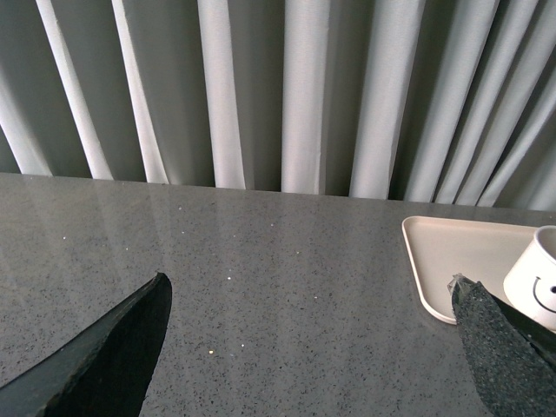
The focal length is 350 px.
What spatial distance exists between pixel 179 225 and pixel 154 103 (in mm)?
209

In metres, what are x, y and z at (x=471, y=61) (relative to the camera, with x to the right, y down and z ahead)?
(0.270, -0.211, 0.477)

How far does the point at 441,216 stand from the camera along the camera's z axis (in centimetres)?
59.8

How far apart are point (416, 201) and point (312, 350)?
1.293ft

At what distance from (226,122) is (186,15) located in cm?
17.4

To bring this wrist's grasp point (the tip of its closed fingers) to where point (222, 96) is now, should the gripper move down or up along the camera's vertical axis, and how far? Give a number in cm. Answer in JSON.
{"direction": "up", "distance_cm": 21.1}

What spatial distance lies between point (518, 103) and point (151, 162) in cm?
61.8

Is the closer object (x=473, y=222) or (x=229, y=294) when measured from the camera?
(x=229, y=294)

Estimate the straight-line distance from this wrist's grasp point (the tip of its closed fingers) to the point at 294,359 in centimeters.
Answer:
28.4

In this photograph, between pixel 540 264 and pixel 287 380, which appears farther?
pixel 540 264

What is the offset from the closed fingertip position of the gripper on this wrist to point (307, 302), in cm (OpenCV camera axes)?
(2.7, 8.7, 31.9)

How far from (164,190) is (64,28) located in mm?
297

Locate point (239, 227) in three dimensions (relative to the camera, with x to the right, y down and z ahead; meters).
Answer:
(-0.061, 0.022, 0.559)

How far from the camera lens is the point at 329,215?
1.958ft

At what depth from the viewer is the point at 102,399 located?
2.69 inches

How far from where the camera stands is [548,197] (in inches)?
24.33

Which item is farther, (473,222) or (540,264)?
(473,222)

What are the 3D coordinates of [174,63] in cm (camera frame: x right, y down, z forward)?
(-16.9, -24.6, 56.6)

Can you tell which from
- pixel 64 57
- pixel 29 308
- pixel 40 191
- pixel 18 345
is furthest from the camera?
pixel 40 191

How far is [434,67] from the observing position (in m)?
0.521

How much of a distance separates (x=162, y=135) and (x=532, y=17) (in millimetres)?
572

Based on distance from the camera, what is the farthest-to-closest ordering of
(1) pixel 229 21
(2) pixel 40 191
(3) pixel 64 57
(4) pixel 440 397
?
(2) pixel 40 191
(3) pixel 64 57
(1) pixel 229 21
(4) pixel 440 397

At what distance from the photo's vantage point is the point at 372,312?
41.1 centimetres

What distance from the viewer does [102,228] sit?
21.78 inches

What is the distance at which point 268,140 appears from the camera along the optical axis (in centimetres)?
64.0

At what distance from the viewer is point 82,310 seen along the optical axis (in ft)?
1.330

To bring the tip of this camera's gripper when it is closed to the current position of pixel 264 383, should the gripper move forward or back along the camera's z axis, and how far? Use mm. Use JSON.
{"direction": "forward", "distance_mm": 230}
